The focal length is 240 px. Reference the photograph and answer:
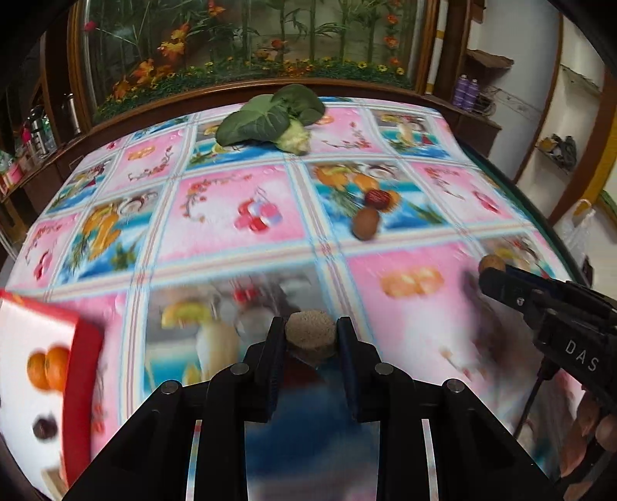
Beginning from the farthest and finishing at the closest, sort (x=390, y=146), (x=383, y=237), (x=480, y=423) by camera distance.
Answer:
1. (x=390, y=146)
2. (x=383, y=237)
3. (x=480, y=423)

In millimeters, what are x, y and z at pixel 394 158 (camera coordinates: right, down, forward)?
(115, -151, 300)

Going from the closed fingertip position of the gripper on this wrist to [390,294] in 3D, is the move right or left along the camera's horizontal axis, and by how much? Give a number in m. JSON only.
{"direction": "right", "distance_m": 0.054}

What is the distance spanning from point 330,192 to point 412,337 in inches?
6.38

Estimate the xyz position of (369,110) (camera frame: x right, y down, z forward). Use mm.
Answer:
(104, -283, 362)

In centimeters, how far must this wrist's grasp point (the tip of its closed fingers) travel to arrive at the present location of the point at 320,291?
3.6

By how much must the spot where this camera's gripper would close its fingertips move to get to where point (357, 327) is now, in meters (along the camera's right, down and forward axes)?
(0.028, 0.002, 0.013)

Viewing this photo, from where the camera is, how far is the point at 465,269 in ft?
0.59

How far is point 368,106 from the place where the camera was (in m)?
0.37

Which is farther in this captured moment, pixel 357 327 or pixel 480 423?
pixel 357 327

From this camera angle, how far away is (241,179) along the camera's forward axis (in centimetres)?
24.6

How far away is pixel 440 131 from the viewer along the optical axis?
0.37 metres

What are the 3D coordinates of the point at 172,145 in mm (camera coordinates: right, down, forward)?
(-217, -191, 300)

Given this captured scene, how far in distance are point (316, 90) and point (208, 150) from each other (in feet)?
2.74

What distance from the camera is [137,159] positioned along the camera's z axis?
0.28 m

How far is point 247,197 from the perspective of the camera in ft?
0.75

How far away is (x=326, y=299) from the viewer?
15.7cm

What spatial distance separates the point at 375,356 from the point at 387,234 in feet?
0.45

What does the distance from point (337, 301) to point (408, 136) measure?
0.34 metres

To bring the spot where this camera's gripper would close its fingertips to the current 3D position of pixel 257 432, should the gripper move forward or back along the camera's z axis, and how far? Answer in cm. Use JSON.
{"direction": "back", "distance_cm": 2.5}

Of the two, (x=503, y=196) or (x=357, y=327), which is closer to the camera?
(x=357, y=327)

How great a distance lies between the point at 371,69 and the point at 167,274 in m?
1.20

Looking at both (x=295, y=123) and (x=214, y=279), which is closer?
(x=214, y=279)

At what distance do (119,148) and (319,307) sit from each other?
1.525 feet

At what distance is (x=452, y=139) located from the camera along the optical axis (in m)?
0.36

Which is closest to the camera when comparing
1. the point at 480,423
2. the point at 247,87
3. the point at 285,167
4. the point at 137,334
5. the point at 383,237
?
the point at 480,423

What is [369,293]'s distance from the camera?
0.527ft
